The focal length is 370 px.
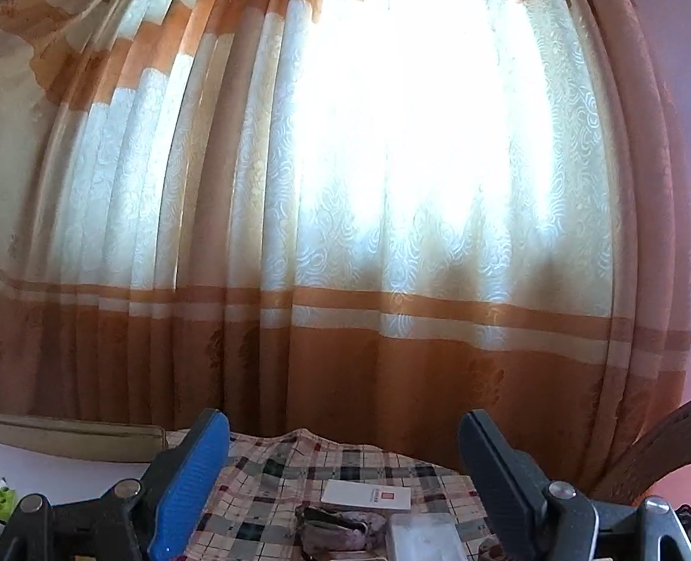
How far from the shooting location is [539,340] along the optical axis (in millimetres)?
524

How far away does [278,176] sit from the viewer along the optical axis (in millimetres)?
655

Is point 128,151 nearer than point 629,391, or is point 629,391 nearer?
point 629,391

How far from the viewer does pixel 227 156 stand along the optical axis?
27.15 inches

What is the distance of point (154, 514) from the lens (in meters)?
0.059

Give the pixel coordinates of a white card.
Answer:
[366, 495]

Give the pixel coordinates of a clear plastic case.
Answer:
(425, 546)

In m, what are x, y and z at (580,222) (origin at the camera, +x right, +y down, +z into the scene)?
(0.356, -0.097, 0.471)

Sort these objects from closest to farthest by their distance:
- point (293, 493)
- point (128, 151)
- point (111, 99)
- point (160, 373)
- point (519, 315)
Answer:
point (293, 493), point (519, 315), point (160, 373), point (128, 151), point (111, 99)

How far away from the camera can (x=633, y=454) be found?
349mm

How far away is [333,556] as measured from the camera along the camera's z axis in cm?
19.4

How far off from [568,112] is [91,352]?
4.248 feet

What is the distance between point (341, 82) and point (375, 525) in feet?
2.289

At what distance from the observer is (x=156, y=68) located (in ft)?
2.872

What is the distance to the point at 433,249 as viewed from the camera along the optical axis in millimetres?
580

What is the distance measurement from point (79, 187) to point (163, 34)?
58.5 cm

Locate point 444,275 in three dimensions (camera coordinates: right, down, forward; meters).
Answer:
(0.162, -0.010, 0.588)

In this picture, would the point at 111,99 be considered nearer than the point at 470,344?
No

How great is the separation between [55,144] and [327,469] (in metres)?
1.387
